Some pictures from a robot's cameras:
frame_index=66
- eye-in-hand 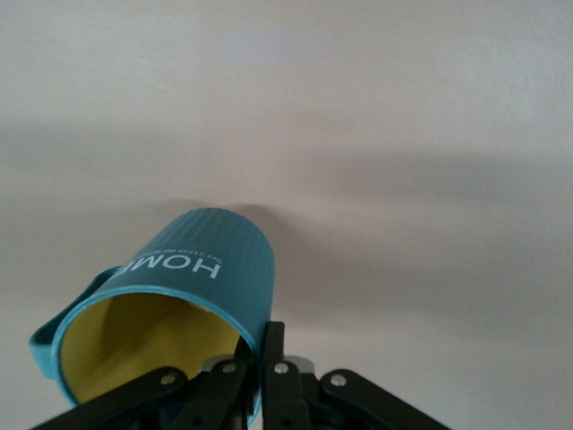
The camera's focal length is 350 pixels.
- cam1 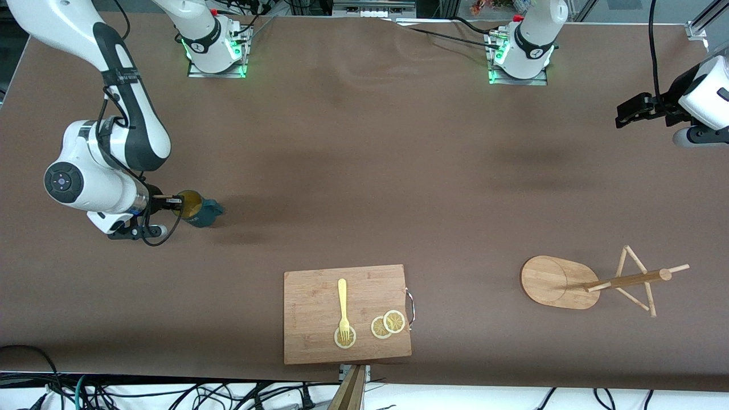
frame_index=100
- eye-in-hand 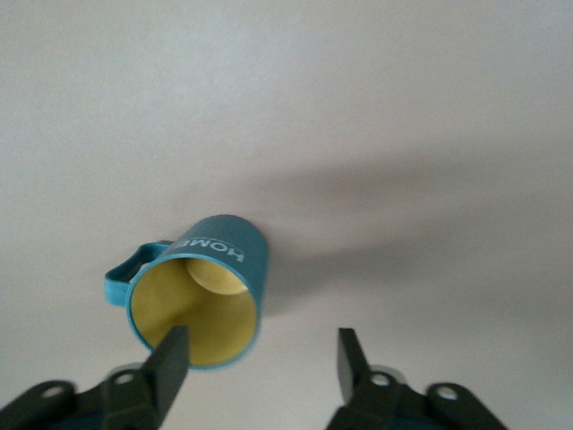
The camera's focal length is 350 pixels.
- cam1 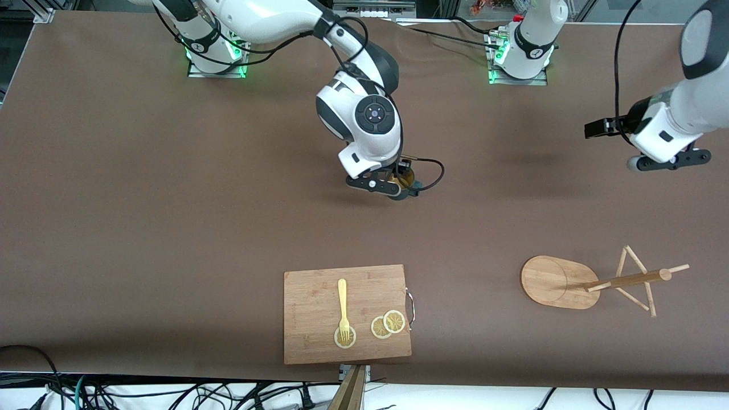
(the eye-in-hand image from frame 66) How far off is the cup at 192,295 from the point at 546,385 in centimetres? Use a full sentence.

Going straight from the point at 546,385 to the cup at 192,295 covers 32 centimeters.

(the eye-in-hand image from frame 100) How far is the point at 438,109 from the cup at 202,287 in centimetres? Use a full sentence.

The cup at 202,287 lies at a distance from the point at 438,109 of about 24 centimeters.

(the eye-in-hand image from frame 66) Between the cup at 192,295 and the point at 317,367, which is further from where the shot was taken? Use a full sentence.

Comparing the cup at 192,295 and the point at 317,367, the more distant object is the point at 317,367.

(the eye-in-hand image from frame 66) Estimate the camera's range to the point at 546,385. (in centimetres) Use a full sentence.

The point at 546,385 is at a depth of 29 centimeters.

